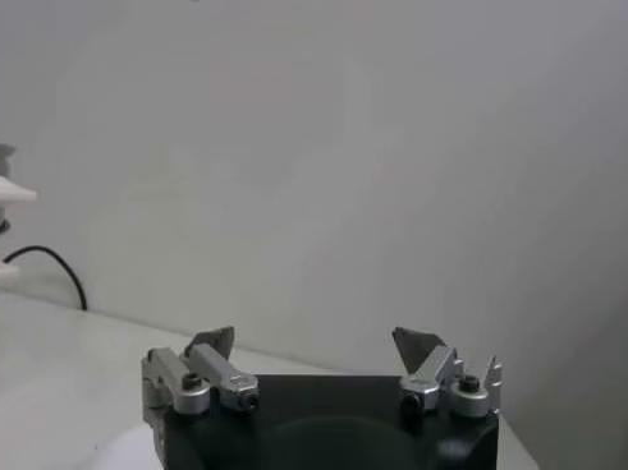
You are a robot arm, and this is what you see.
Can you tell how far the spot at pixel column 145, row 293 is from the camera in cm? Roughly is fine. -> 60 centimetres
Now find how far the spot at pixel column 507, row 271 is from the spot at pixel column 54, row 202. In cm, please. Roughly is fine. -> 65 centimetres
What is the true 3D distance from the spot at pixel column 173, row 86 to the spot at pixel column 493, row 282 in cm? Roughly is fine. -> 51 centimetres
